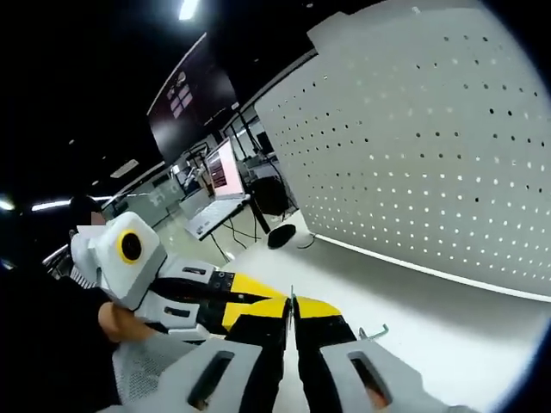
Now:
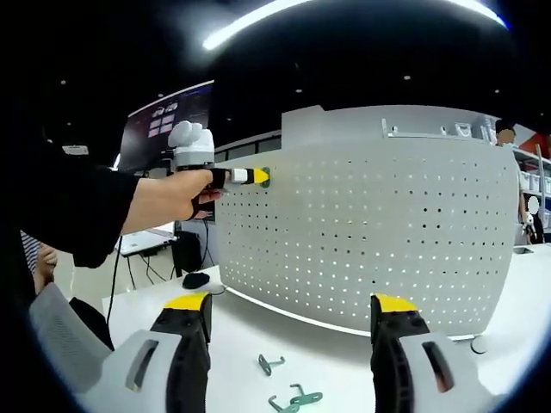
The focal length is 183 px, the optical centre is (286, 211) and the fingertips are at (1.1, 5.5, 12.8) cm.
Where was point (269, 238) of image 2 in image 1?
[339, 172]
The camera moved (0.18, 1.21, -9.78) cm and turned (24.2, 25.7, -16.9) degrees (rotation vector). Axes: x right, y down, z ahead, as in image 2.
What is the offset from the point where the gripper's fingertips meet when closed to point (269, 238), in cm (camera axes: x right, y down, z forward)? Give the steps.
In image 1: (339, 172)
Lens distortion: too large to triangulate
Depth ≈ 39.0 cm
Right of the camera = (x − centre x) × depth ÷ focal length = (269 − 286) × 39.0 ÷ 183 = -3.6 cm
Down from the camera = (y − centre y) × depth ÷ focal length = (238 − 211) × 39.0 ÷ 183 = 5.8 cm
From the fingertips = (right, down, depth) − fingertips = (-3.6, 5.8, 39.0) − (1.1, 5.5, 12.8) = (-4.7, 0.3, 26.2) cm
Between the fingers? no
